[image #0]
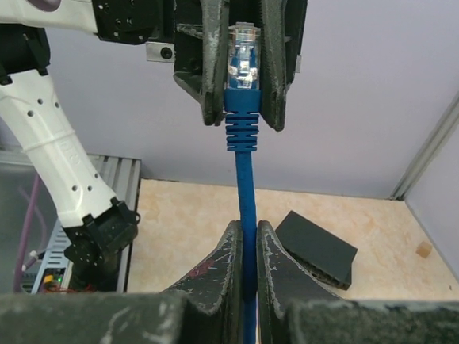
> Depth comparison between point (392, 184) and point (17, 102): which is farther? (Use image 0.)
Point (392, 184)
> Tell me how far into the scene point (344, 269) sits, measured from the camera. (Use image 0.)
About 62.1 cm
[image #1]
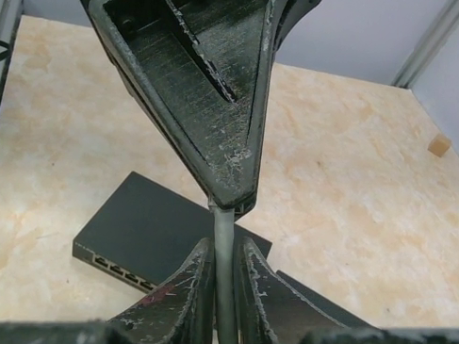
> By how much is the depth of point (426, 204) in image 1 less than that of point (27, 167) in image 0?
15.2 cm
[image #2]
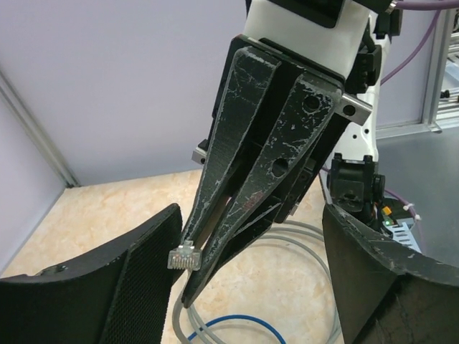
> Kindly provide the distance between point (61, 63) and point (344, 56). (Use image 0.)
About 55.1 cm
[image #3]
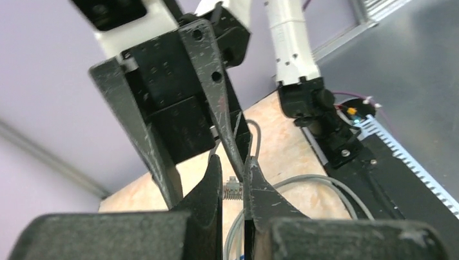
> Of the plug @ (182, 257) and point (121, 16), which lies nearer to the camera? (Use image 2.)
The plug @ (182, 257)
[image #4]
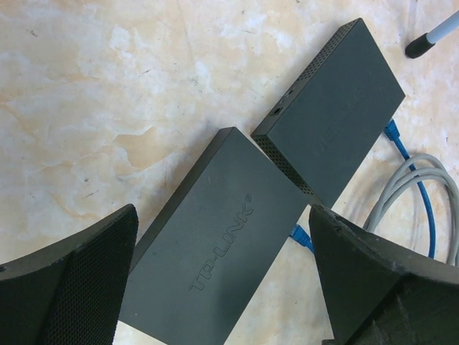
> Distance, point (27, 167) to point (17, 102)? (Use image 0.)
About 35.6 cm
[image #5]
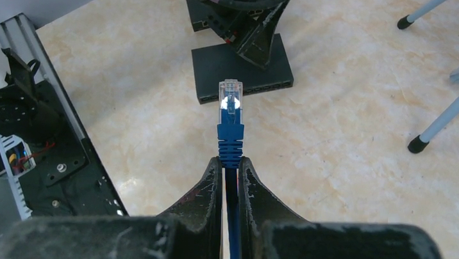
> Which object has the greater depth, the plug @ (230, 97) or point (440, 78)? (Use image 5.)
Point (440, 78)
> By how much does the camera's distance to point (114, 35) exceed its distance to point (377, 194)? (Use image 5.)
About 17.2 cm
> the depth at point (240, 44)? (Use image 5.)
About 38.2 cm
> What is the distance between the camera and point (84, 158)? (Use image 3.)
About 92.6 cm
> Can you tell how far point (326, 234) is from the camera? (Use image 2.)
About 13.8 cm
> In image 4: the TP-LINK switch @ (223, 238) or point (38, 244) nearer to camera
Point (38, 244)
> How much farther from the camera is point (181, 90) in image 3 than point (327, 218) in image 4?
9.0 cm
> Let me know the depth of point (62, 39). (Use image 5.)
About 56.4 cm
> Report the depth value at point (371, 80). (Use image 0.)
About 73.9 cm
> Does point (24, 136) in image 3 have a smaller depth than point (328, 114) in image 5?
No
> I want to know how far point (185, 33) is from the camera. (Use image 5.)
About 53.5 cm
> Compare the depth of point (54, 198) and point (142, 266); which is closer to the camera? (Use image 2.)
Point (142, 266)
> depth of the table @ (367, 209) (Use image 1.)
About 52.6 cm
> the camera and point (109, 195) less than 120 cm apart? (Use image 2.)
Yes
